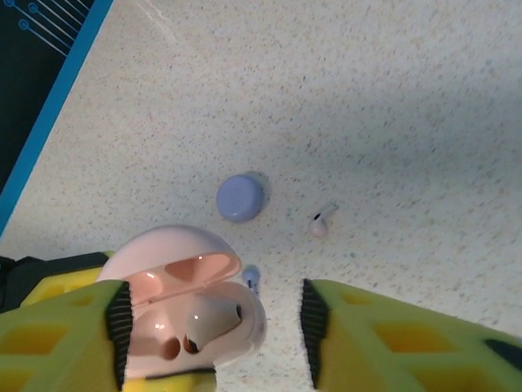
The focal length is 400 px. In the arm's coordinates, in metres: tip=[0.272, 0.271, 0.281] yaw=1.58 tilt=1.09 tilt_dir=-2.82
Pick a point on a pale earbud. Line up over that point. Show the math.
Pale earbud: at (213, 316)
Where the gripper would land: (269, 317)
Error right in the image ≈ -0.014 m
Error up in the image ≈ 0.000 m
Image right, in the arm's axes = (cos(yaw), sin(yaw)) = (cos(1.58), sin(1.58)) = (-0.009, 1.000)
Image up, in the arm's axes = (-sin(yaw), cos(yaw)) = (-1.000, -0.009)
Move = error right × image right + error up × image up = -0.014 × (-0.009, 1.000) + 0.000 × (-1.000, -0.009) = (0.000, -0.014) m
New position = tip + move = (0.272, 0.271) + (0.000, -0.014) = (0.272, 0.257) m
Distance to move = √(0.000² + (-0.014)²) = 0.014 m
Already lined up (within 0.02 m)? 0.014 < 0.02, so yes
